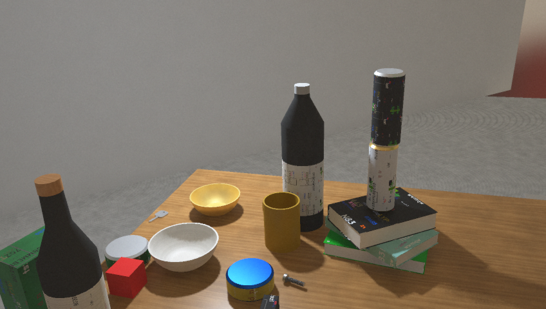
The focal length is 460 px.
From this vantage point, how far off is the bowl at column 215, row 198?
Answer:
111.0cm.
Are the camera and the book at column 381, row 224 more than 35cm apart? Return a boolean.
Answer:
True
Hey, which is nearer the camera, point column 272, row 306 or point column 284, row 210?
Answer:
Point column 272, row 306.
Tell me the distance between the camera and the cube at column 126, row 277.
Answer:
78.6cm.
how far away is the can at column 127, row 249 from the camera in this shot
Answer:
88.2cm.
